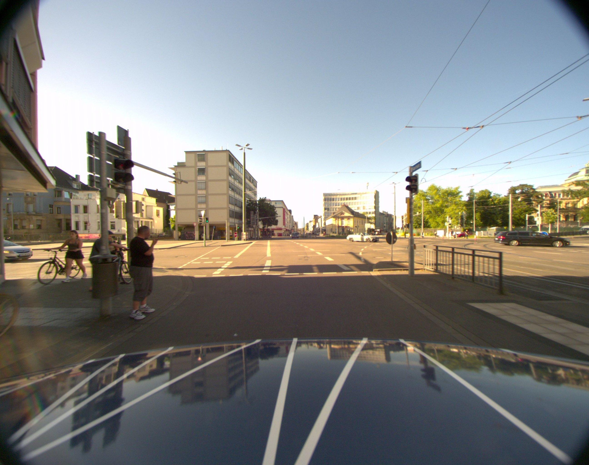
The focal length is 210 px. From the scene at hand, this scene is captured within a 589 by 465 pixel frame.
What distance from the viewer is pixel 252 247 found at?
21.7m

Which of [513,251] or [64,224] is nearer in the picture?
[513,251]

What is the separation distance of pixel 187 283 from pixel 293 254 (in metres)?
8.44

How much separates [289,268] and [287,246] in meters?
12.2

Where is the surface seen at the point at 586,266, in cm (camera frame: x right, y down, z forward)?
(1252, 135, 891)

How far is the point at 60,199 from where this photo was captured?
4952cm

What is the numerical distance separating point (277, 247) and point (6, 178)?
55.5ft

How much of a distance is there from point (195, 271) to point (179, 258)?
5463mm

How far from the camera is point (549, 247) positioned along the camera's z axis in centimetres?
1781

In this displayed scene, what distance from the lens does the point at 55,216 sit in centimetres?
4918

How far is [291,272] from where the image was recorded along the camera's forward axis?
8.61 metres

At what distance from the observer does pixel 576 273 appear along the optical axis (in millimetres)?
7487

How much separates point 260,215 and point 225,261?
43.6 meters

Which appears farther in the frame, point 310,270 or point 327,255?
point 327,255

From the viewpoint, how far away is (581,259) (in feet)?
35.9

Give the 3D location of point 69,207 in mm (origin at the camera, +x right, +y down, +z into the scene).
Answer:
(-55193, -6714, 50398)

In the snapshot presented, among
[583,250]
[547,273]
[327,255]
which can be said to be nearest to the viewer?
[547,273]

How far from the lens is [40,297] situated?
18.3ft

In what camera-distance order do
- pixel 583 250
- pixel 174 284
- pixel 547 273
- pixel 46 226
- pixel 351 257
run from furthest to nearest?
pixel 46 226 > pixel 583 250 > pixel 351 257 > pixel 547 273 > pixel 174 284

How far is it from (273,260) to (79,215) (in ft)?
189

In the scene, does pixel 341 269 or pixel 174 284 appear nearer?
pixel 174 284

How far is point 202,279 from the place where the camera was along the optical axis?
7.88 m

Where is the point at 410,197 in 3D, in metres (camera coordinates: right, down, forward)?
(3.54, -1.15, 6.35)
